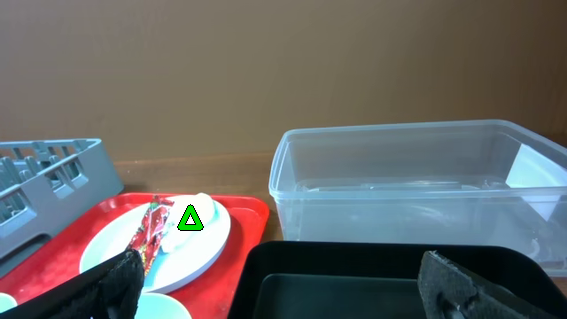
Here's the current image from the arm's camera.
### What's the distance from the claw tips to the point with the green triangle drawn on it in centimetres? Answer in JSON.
{"result_cm": 34.8}

